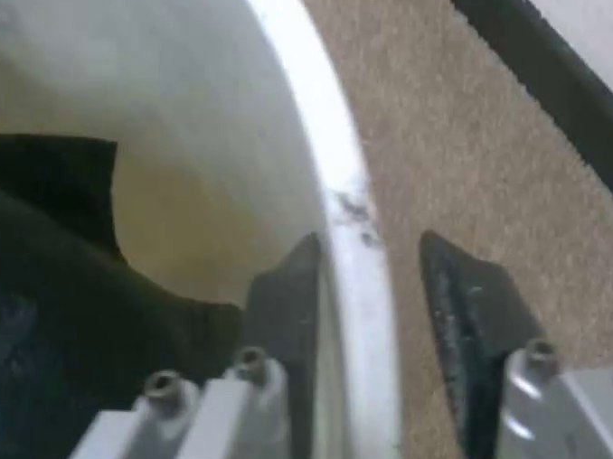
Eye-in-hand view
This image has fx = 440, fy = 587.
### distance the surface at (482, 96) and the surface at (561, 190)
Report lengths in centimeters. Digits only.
9.5

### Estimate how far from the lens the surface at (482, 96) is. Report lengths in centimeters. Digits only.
40.1

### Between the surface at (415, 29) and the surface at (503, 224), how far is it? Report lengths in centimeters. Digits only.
16.5

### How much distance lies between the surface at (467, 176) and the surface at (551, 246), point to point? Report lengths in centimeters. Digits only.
8.4

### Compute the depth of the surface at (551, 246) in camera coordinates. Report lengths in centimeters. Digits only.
36.1

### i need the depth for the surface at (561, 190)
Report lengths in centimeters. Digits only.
37.0

